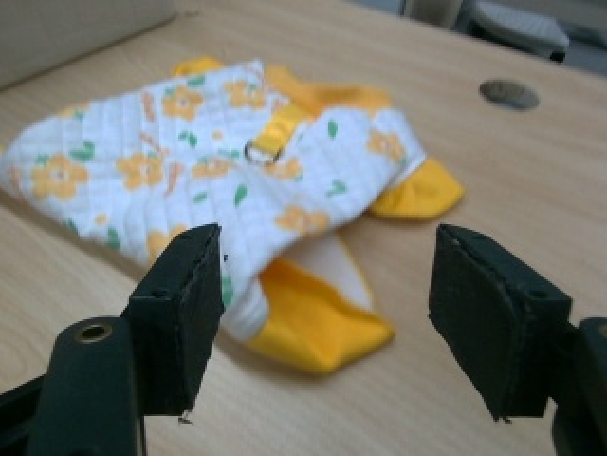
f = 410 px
Prompt: Between the spot at column 329, row 396 and the garment at column 203, row 162, what's the distance, in centimetres? Round it. Spell it out.
Response: Fourteen centimetres.

Prompt: depth of the garment at column 203, row 162
(Unit: centimetres) Round it. Spell it out.
Response: Twenty-three centimetres.

Prompt: Guess how far the spot at column 367, row 392 is from the lens. (Unit: centimetres) Round it. Spell it out.
Response: Eighteen centimetres.

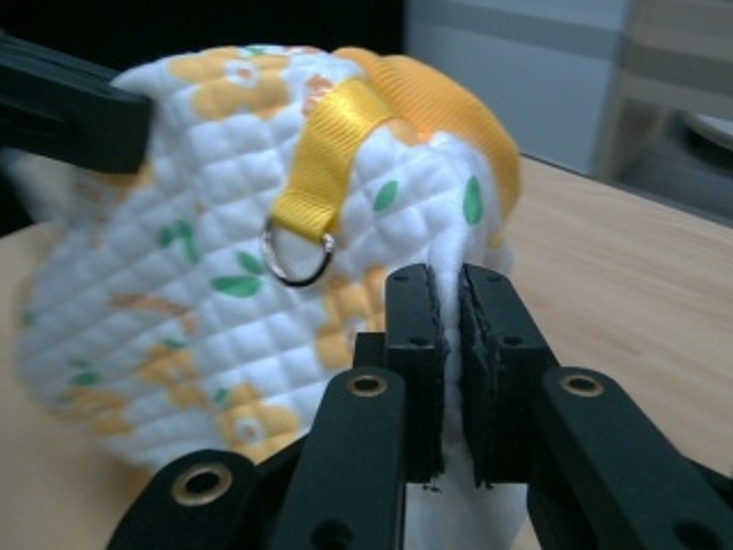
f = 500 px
Prompt: Between the spot at column 372, row 95 and the spot at column 308, row 250, what's the distance, in centimetres? Round it. Spell it out.
Response: Four centimetres.

Prompt: depth of the spot at column 117, row 63
(Unit: centimetres) Round it. Spell it out.
Response: Eighty-seven centimetres.

Prompt: Guess how far the spot at column 372, row 95 is from the lens. (Unit: centimetres) Round it. Spell it out.
Response: Thirteen centimetres.

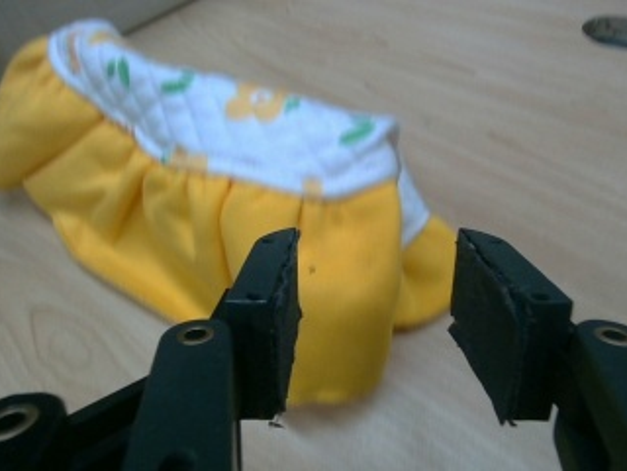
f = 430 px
Prompt: Between the garment at column 220, row 197 and the spot at column 93, row 32, what's the distance, in centimetres? Round it. Spell it out.
Response: Twelve centimetres.

Prompt: depth of the garment at column 220, row 197
(Unit: centimetres) Round it. Spell it out.
Response: Sixteen centimetres.

Prompt: Guess how far the spot at column 479, row 295 is from the lens. (Unit: centimetres) Round it. Spell it out.
Response: Nine centimetres.

